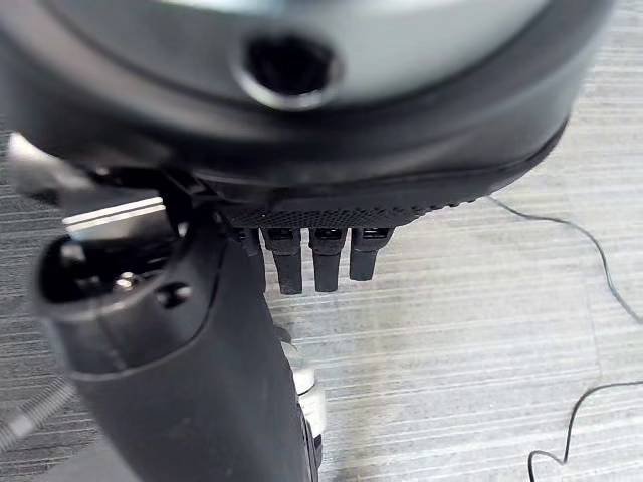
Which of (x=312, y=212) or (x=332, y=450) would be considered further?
(x=332, y=450)

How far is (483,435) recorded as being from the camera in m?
0.560

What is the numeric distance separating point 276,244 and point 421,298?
0.500 m

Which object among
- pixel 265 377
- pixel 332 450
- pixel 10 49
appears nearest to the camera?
pixel 10 49

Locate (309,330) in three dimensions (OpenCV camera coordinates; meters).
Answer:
(-0.021, 0.150, 0.573)

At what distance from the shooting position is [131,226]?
0.054m

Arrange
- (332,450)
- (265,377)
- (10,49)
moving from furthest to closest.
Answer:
(332,450) → (265,377) → (10,49)

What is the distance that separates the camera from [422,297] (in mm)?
574

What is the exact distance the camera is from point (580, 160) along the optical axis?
59.1cm

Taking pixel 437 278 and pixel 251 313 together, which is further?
pixel 437 278

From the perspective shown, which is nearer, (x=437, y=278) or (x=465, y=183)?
(x=465, y=183)

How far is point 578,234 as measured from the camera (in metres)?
0.582

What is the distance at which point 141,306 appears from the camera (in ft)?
0.149

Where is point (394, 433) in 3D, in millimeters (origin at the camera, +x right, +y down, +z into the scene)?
(136, 336, 561)

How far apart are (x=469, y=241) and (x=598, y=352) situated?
31.9 cm

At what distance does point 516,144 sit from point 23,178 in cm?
9.3

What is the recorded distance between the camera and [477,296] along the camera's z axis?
576 mm

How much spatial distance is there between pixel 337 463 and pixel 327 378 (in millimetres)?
155

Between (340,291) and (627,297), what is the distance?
0.551 metres

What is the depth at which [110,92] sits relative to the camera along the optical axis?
1.79 inches

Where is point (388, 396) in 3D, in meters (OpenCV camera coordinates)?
(0.125, 0.269, 0.564)

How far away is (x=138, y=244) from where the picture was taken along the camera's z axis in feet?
0.180

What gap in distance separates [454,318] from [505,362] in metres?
0.123
